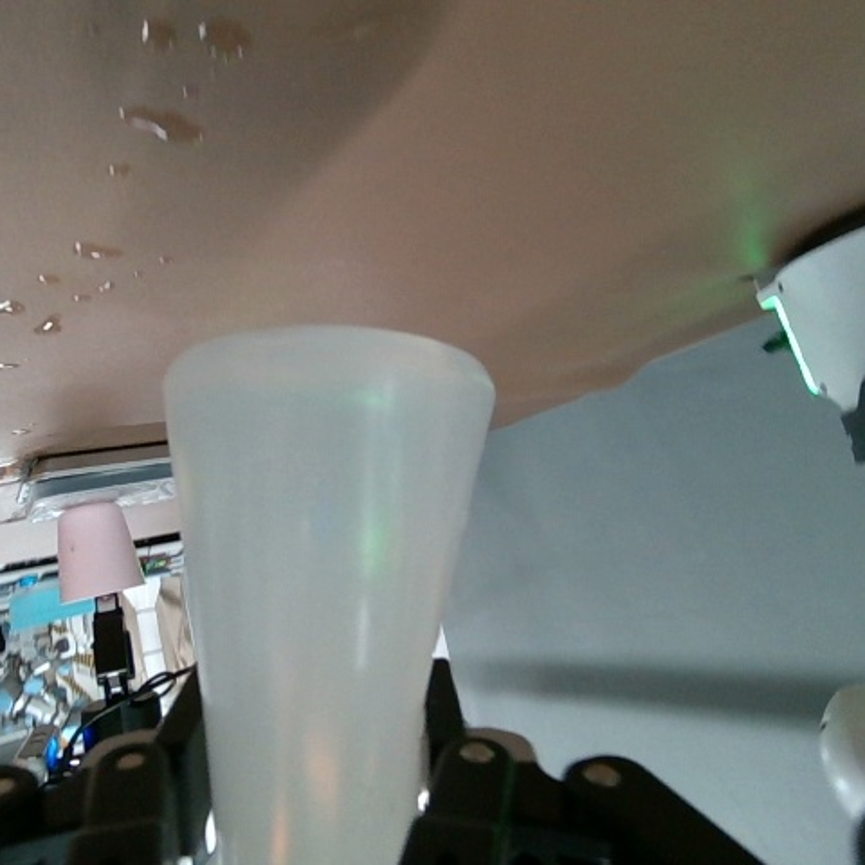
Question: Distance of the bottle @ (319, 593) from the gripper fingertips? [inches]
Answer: Roughly 1.8 inches

